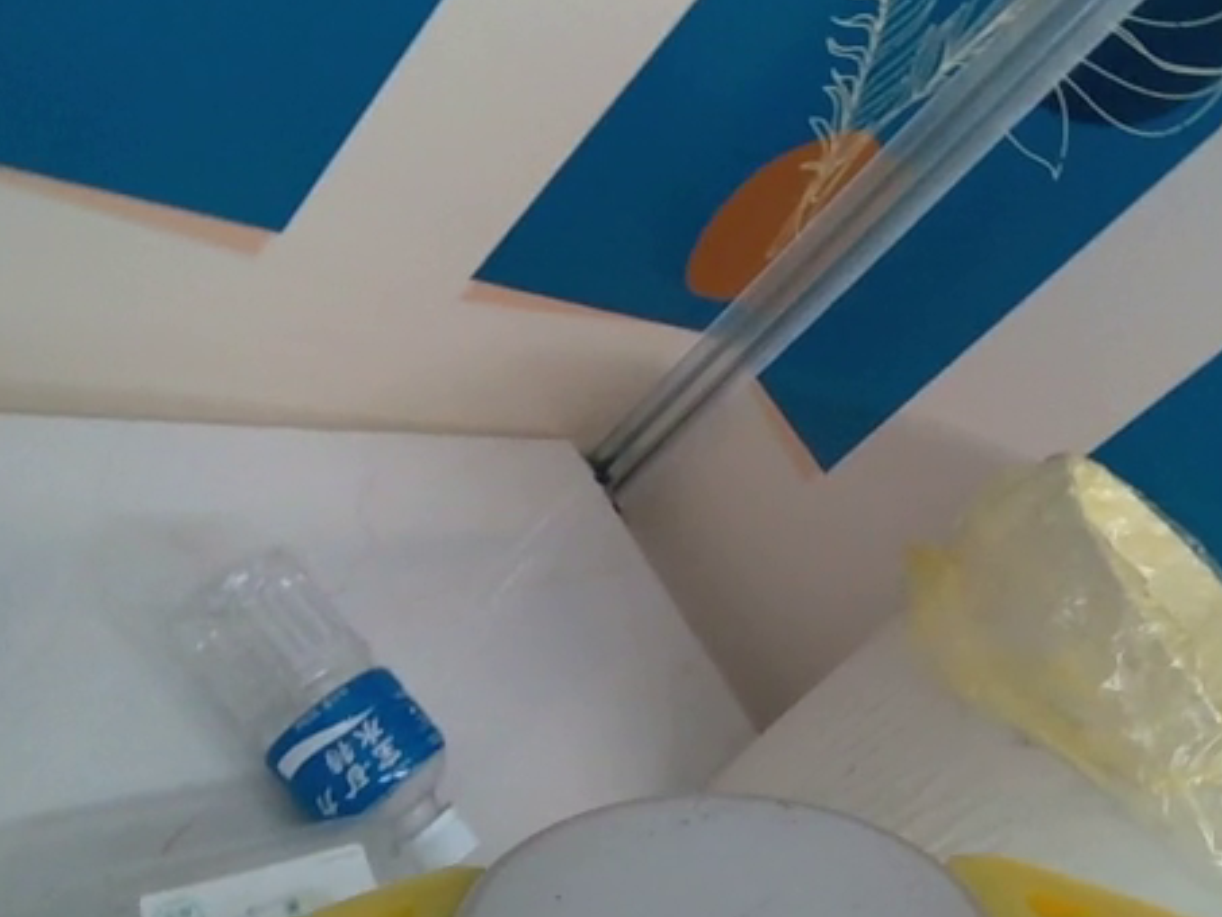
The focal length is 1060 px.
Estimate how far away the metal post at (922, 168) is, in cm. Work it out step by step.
Actual size ~ 5.4 cm
Opposite edges: (893, 139), (946, 193)
Size in pixels = sqrt((946 - 893)**2 + (193 - 139)**2) = 76 px
Depth = focal length * actual size / size in pixels = 1060 * 5.4 / 76 = 75.3 cm
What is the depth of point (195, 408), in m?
0.56
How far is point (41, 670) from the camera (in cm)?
41.6
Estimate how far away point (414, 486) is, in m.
0.66
